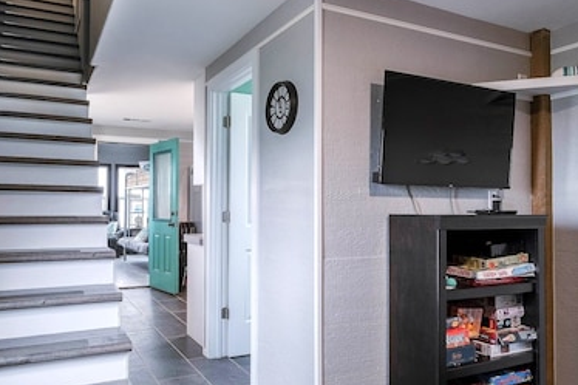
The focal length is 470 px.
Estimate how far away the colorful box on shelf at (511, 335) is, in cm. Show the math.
Edges: (479, 335), (536, 333)
True size ~ 30.9 cm
Apparent size = sqrt((536 - 479)**2 + (335 - 333)**2) = 57 px
Distance = focal length * true size / apparent size = 470 * 30.9 / 57 = 254.8 cm
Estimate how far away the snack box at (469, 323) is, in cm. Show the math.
Edges: (470, 306), (470, 338)
True size ~ 17.1 cm
Apparent size = 338 - 306 = 32 px
Distance = focal length * true size / apparent size = 470 * 17.1 / 32 = 251.2 cm
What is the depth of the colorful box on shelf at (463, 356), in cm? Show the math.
Edges: (446, 358), (476, 352)
True size ~ 15.8 cm
Apparent size = sqrt((476 - 446)**2 + (358 - 352)**2) = 31 px
Distance = focal length * true size / apparent size = 470 * 15.8 / 31 = 239.5 cm
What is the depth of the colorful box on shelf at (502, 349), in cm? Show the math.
Edges: (475, 347), (532, 349)
True size ~ 29.9 cm
Apparent size = sqrt((532 - 475)**2 + (349 - 347)**2) = 57 px
Distance = focal length * true size / apparent size = 470 * 29.9 / 57 = 246.5 cm
